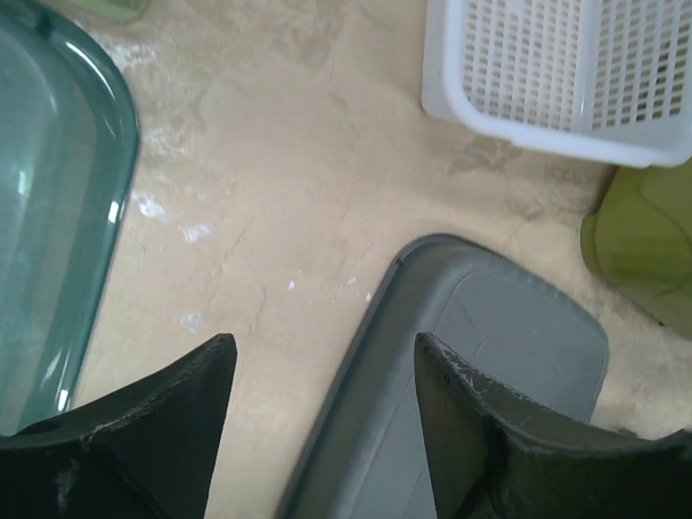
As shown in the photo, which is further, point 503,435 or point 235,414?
point 235,414

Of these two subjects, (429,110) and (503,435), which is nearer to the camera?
(503,435)

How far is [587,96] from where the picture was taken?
464mm

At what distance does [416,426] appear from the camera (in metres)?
0.35

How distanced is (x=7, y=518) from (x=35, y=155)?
0.33 meters

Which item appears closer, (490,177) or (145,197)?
(145,197)

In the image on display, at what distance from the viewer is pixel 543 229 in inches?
18.23

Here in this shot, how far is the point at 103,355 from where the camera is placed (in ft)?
1.08

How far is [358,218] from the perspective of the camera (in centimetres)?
39.3

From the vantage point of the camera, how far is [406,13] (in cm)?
39.7

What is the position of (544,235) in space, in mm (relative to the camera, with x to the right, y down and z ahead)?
(209, -25, 464)

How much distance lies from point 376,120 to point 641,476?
0.38 m

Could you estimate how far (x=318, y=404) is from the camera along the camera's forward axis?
39.0 centimetres

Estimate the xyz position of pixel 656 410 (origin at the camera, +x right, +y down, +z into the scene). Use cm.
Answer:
(38.7, 18.8, 54.1)

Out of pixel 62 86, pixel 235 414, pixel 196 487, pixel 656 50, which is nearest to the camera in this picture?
pixel 196 487

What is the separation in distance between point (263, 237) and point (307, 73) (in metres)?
0.14

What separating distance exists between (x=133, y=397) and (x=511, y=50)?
0.47m

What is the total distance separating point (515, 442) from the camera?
6.2 centimetres

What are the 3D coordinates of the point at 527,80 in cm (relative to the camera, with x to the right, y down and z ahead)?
(18.2, -17.9, 44.4)

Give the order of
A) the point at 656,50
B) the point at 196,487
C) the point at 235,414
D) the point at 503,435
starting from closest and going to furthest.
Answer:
the point at 503,435, the point at 196,487, the point at 235,414, the point at 656,50

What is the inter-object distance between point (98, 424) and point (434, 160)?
38.3 centimetres

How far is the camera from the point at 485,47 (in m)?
0.42

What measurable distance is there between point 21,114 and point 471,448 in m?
0.36
